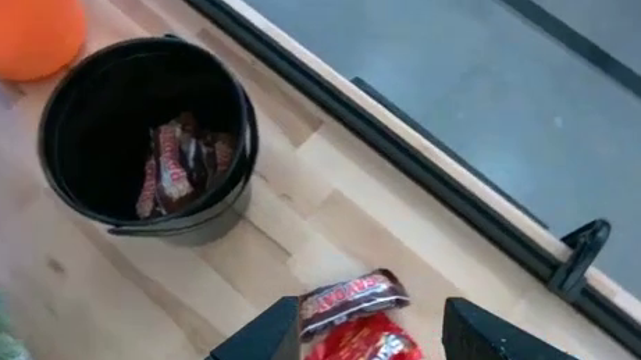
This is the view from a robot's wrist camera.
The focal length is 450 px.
<question>Were the orange bucket at [17, 35] exchanged with an item placed at the very middle of the picture, in which direction, left or right, would the orange bucket at [17, 35] be carried?</question>
<answer>right</answer>
<question>If I flick the black bucket at [150, 79] sideways toward whichever left-or-right border of the image is farthest, does it go right or left?</question>
<answer>right</answer>
